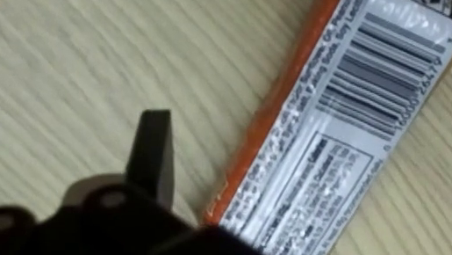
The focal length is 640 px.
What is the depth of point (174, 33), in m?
0.211
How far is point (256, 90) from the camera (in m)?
0.214
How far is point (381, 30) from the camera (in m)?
0.175
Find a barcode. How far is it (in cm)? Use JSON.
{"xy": [389, 68], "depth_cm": 17.8}
